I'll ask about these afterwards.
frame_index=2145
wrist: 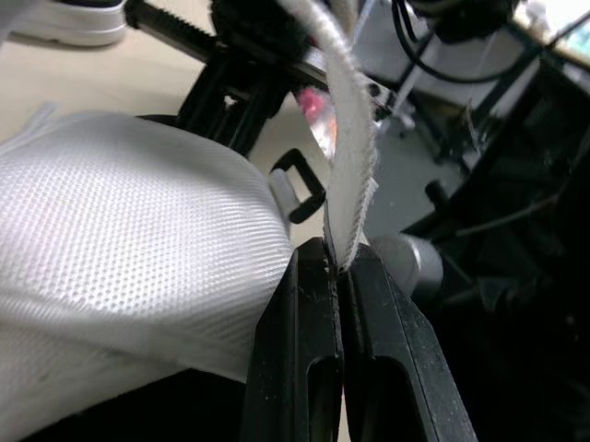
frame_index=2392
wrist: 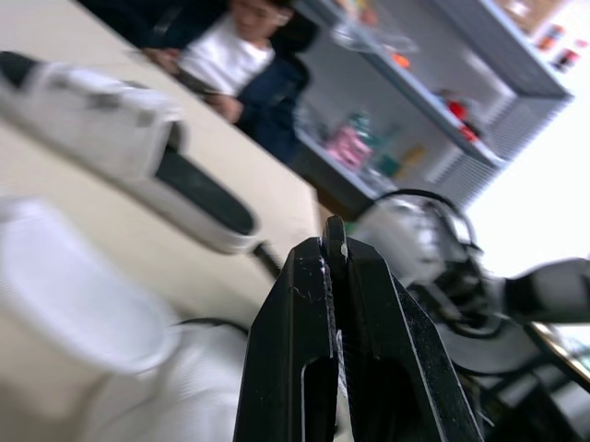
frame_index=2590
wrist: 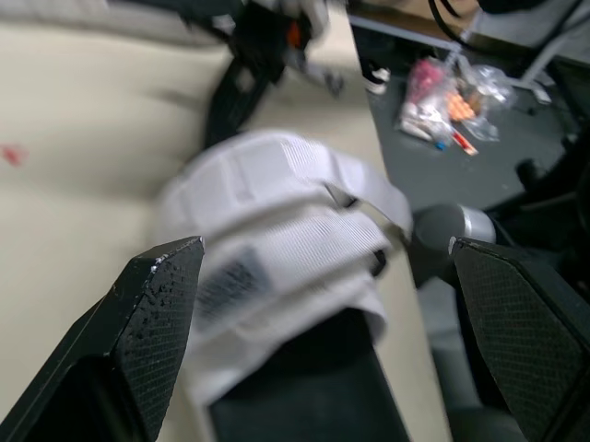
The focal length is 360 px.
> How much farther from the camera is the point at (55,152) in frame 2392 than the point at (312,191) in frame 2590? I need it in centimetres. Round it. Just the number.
14
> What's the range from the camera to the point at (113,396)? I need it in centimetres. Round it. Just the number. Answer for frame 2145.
7
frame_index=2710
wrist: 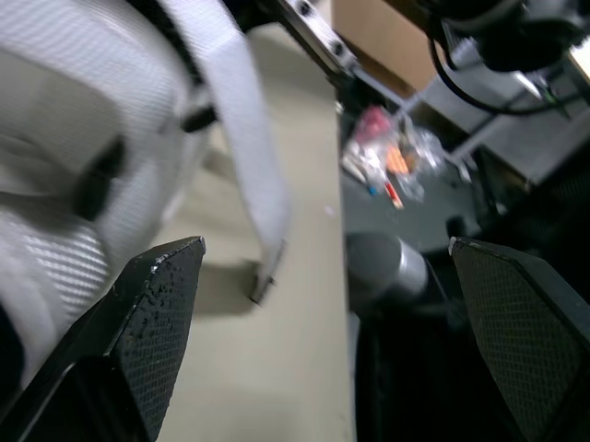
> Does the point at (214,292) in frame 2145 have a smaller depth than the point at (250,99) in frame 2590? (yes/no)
yes
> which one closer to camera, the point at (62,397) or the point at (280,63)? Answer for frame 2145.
point at (62,397)
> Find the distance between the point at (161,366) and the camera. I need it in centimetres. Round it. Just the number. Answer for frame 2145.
7
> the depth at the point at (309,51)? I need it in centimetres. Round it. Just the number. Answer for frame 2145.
14
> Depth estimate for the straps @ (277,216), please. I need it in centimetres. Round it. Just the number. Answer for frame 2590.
15
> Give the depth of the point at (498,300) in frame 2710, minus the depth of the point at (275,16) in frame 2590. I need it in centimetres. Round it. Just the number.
-14
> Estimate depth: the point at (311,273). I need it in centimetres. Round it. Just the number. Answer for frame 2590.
14
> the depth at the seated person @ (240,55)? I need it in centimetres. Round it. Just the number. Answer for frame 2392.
117
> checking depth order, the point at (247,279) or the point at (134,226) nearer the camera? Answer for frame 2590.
point at (247,279)
